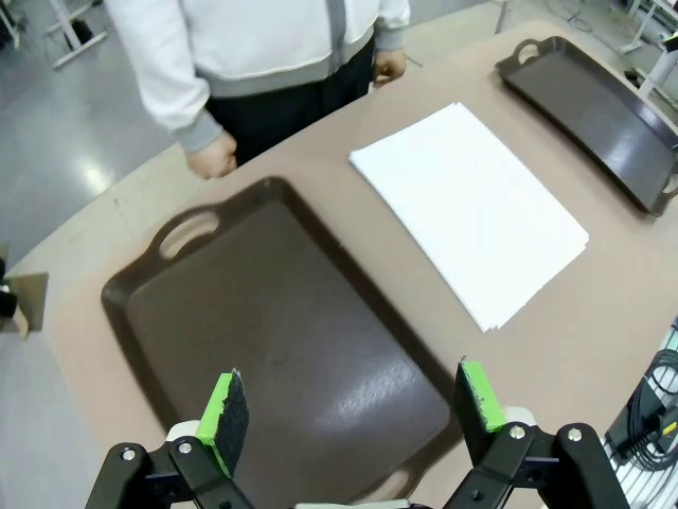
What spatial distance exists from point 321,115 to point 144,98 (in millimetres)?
313

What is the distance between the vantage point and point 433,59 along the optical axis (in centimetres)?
193.4

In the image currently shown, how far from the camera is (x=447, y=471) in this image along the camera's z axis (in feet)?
1.177

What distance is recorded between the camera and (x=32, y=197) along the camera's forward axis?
1.608 metres

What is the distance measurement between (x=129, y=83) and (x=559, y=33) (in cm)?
224.6

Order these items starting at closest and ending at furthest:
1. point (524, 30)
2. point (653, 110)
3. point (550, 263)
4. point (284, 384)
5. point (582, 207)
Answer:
1. point (284, 384)
2. point (550, 263)
3. point (582, 207)
4. point (653, 110)
5. point (524, 30)

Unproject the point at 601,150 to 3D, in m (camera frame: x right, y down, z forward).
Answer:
(0.455, -0.183, 0.530)

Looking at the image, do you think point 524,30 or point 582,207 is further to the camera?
point 524,30

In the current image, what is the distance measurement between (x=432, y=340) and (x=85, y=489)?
4.978 ft

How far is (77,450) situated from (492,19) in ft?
11.006

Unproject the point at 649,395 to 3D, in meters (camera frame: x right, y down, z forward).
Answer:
(0.570, 0.253, 0.491)

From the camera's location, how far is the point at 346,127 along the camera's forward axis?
544mm

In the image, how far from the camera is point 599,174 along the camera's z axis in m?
0.518

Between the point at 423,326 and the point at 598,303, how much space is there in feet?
0.841

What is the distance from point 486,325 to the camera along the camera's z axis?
0.425 metres

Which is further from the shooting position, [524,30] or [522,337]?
[524,30]

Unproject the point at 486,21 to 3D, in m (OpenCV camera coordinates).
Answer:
(1.023, -1.601, 2.128)

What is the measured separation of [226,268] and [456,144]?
0.368 metres

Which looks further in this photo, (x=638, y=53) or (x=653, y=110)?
(x=638, y=53)

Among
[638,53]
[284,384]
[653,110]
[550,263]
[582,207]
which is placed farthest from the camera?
[638,53]

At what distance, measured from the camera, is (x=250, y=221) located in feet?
1.566

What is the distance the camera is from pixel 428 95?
1.885ft

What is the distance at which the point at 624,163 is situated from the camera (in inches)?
20.48
